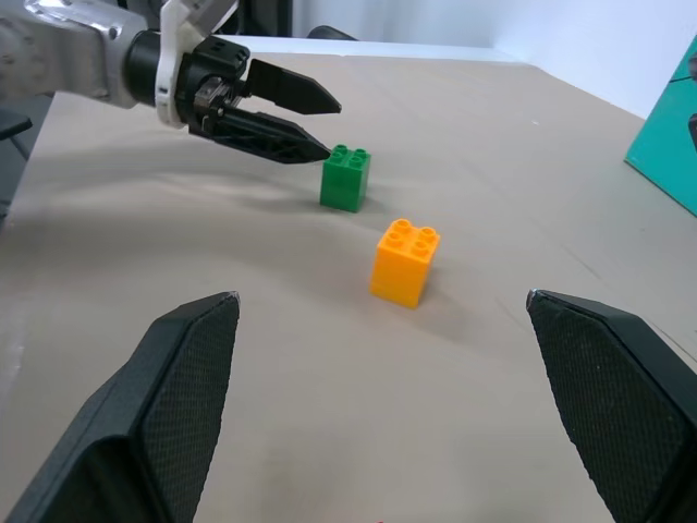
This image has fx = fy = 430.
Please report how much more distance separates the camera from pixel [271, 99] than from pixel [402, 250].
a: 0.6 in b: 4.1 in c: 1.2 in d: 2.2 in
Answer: b
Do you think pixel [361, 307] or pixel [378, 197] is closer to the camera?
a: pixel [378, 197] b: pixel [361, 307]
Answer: b
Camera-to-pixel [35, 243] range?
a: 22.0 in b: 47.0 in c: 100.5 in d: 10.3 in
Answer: d
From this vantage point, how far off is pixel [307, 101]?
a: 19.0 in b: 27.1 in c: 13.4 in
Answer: c
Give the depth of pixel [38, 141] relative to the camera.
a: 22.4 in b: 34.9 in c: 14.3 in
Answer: c
